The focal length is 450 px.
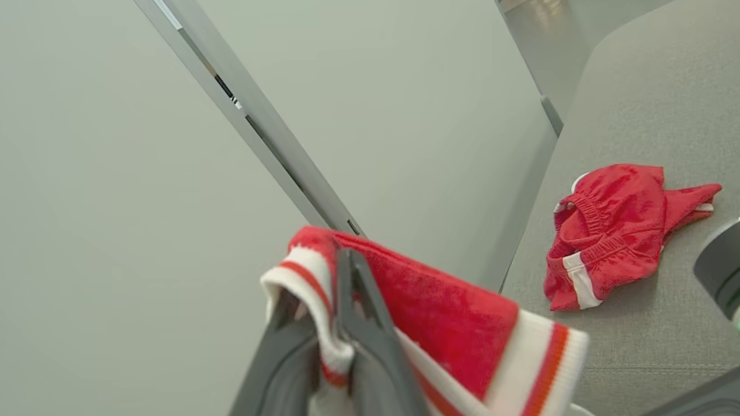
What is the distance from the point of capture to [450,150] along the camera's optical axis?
103.7 centimetres

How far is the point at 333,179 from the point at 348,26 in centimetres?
29.8

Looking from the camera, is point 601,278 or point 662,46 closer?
point 601,278

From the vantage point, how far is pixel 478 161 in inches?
43.57

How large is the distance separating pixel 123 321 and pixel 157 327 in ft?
0.141

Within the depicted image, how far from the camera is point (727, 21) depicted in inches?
32.19

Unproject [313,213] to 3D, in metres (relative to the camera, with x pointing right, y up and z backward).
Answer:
(-0.095, -0.009, -0.756)

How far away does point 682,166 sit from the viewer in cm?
60.1

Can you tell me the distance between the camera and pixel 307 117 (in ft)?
2.505

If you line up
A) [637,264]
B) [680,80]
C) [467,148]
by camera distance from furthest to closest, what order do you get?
[467,148]
[680,80]
[637,264]

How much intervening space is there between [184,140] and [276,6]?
29.7 centimetres

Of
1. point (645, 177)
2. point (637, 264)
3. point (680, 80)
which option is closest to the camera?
point (637, 264)

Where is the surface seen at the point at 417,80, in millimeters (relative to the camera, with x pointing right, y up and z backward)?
(97, 263, -1000)

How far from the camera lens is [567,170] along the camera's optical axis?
772 millimetres

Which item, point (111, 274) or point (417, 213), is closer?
point (111, 274)

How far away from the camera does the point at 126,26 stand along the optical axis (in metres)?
0.579

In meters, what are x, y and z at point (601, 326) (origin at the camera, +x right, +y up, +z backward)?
(0.243, -0.124, -0.482)

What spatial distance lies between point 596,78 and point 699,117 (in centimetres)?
34.3

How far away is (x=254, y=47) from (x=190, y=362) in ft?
1.581

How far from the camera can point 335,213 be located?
78.0 cm

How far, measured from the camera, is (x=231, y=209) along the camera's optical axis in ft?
2.109

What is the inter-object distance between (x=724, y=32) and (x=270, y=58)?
731 mm

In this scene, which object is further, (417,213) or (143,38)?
(417,213)
